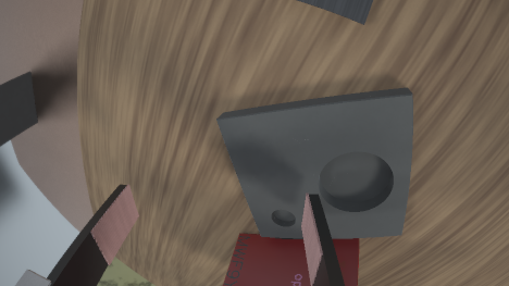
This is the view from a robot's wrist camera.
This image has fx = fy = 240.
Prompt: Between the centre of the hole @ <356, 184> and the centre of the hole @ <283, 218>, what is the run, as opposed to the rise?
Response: 47 mm

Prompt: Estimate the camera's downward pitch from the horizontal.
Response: 54 degrees

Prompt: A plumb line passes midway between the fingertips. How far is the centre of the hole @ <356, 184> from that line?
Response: 67 mm

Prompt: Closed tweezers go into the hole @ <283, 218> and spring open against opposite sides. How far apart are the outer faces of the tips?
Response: 15 mm

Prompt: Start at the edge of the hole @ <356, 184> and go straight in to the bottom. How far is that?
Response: 8 mm

